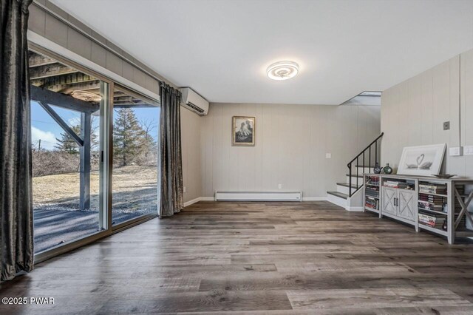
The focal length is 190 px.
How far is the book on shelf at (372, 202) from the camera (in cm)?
389.3
